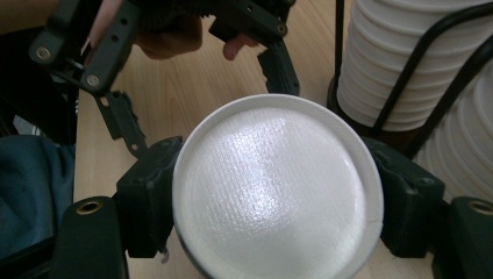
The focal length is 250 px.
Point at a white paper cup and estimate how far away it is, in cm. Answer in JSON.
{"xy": [277, 192], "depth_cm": 7.9}
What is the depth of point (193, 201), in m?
0.08
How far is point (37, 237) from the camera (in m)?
0.21
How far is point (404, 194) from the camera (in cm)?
7.0
